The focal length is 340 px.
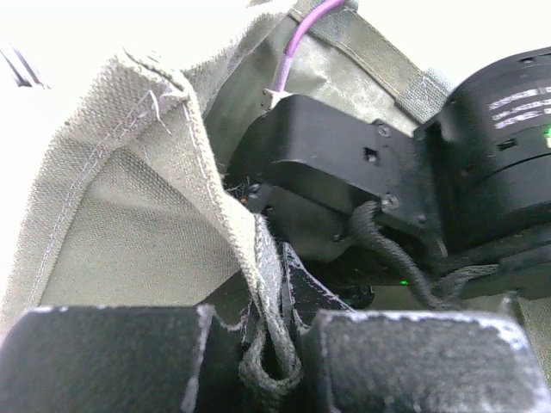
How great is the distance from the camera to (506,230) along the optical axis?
11.1 centimetres

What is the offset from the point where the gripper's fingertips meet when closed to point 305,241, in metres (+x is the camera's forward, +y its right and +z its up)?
(-0.002, 0.013, 0.004)

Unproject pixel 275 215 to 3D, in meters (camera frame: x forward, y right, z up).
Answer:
(0.138, 0.000, -0.002)

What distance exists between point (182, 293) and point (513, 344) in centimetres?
14.6

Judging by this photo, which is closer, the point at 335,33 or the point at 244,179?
the point at 244,179

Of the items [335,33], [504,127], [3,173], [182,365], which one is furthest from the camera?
[3,173]

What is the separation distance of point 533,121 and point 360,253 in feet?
0.279

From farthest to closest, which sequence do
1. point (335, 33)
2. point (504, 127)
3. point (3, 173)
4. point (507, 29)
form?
1. point (3, 173)
2. point (507, 29)
3. point (335, 33)
4. point (504, 127)

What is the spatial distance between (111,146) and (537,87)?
141 mm

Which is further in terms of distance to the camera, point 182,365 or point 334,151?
point 334,151

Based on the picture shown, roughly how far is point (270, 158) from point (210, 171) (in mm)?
32

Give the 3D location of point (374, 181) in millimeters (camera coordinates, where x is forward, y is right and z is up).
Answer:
(128, 37, 11)

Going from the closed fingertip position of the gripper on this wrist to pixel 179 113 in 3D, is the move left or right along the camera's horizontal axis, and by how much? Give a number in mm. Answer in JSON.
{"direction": "left", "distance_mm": 24}

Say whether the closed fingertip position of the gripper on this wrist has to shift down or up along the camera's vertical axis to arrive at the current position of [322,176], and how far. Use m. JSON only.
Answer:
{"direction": "up", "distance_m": 0.030}

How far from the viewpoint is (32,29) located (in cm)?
52.9

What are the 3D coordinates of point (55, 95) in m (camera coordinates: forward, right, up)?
(0.573, -0.379, 0.196)

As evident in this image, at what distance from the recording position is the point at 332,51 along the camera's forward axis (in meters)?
0.269

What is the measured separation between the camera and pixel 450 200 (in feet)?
0.443

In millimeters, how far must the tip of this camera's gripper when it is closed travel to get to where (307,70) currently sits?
173

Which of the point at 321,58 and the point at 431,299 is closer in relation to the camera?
the point at 431,299

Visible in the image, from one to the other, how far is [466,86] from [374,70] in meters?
0.155

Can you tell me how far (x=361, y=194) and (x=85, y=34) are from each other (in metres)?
0.574

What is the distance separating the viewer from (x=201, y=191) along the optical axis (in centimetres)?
9.5

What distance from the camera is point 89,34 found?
1.687 feet

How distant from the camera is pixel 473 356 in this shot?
3.1 centimetres

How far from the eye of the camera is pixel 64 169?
0.093 metres

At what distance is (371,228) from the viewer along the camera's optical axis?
130mm
